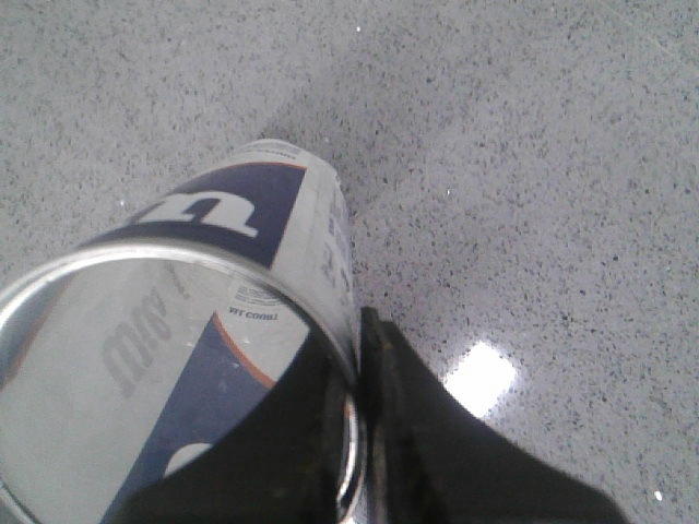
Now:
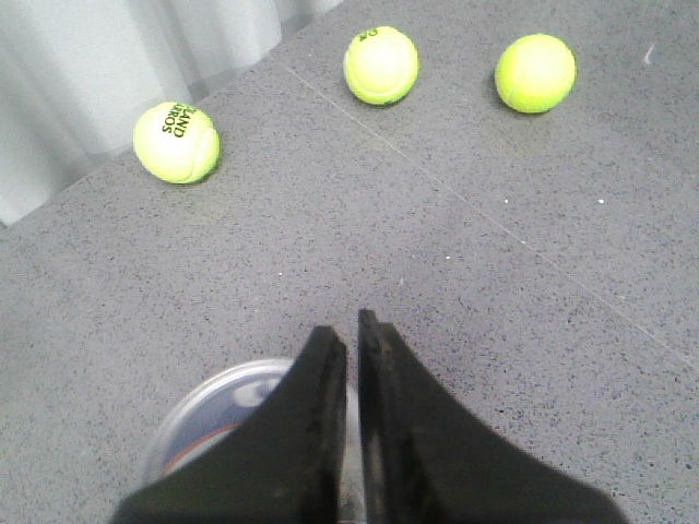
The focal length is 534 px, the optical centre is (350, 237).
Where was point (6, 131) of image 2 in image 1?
out of view
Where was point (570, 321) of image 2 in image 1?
[572, 36]
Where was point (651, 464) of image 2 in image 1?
[650, 191]
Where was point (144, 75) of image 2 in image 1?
out of view
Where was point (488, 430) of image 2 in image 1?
on the gripper
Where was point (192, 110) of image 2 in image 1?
out of view
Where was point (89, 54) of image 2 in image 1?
out of view
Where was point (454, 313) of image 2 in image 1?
[432, 34]
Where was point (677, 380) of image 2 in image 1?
[691, 98]
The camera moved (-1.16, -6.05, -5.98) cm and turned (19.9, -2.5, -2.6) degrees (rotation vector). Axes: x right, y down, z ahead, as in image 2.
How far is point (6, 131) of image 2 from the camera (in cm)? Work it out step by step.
Match in image 1: out of view, so can't triangulate
Depth by eye ~ 41.0 cm
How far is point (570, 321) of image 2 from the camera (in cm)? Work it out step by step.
Match in image 1: (572, 36)
Lens distortion: small
Corrected for the turn = (572, 36) rotated by (-19.9, 2.5, 2.6) degrees = (590, 239)
Parallax in y = 239 - 321 = -82 px
Pixels from centre = 239 - 237 = 2 px
Depth = (focal length * move down - pixels from centre * move ahead) / parallax = (534 * (-6.05) - 2 * (-5.98)) / (-82) = (-3230.7 - (-11.96)) / (-82) = -3218.74 / (-82) = 39.3 cm
